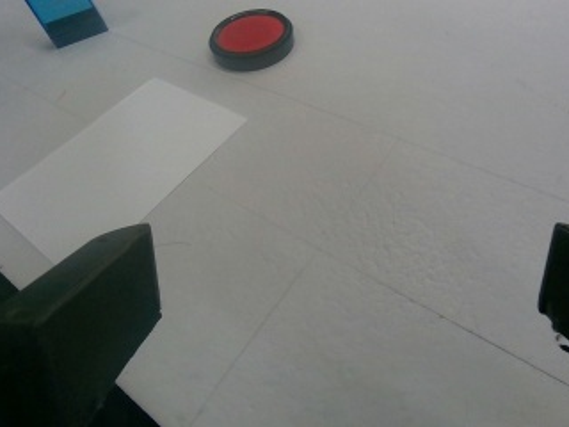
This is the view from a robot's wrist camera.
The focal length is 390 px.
Camera-to-blue box located at 66,20 range? around 359 millimeters
Compute the depth of the paper located at 120,168 in camera coordinates. around 268 millimeters
Please tell me whether the disc located at 253,38 or the surface at 477,386 is farther from the camera. the disc located at 253,38
How far is the surface at 61,18 from me, looking through this camera? around 357 millimeters
